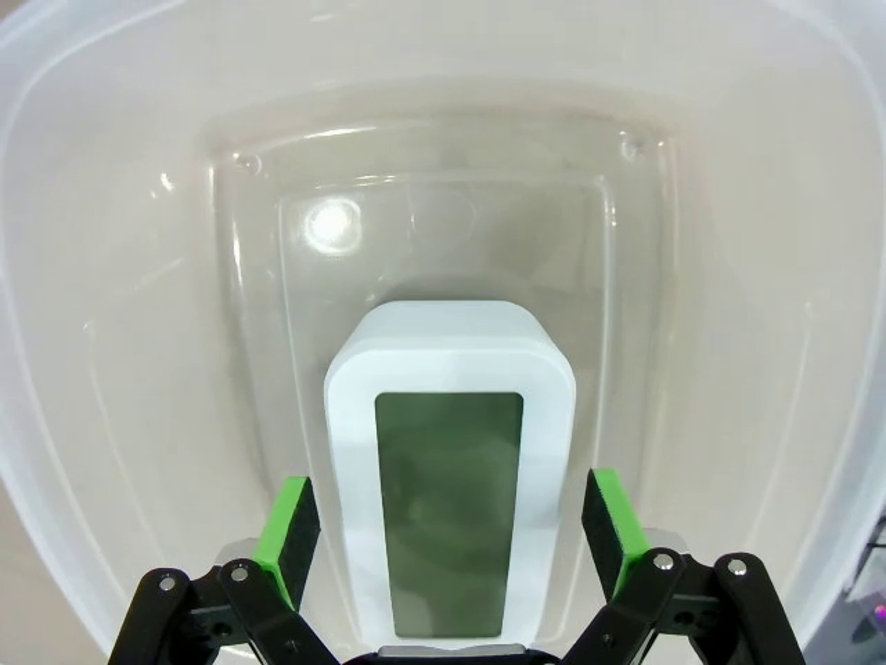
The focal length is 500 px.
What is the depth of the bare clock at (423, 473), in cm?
14.5
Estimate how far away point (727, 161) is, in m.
0.145
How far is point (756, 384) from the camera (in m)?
0.172
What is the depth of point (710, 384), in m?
0.172
